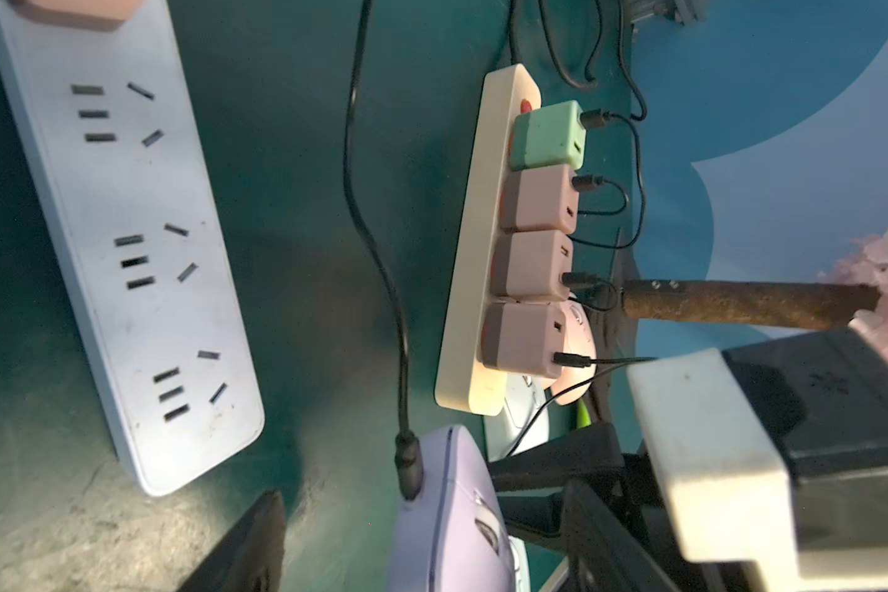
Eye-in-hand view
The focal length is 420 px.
Camera-to-beige strip at <471, 249> range?
29.2 centimeters
How much further along its pointing direction must the tool tip go to reach the level of the white power strip at <124, 237>?
5.2 centimeters
The white power strip at <124, 237>, relative to the gripper: left side or right side?
Left
